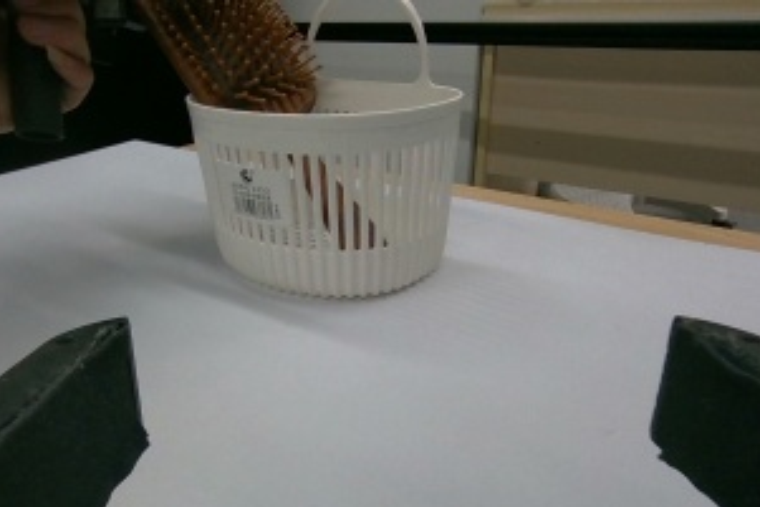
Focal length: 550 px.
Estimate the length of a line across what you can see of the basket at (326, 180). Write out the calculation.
True size ≈ 15.1 cm
Edges: (215, 229), (458, 118)
Size in pixels = √((458 − 215)² + (229 − 118)²) = 267 px
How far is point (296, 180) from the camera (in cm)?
26.9
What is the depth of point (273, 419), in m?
0.222
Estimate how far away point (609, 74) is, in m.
1.241
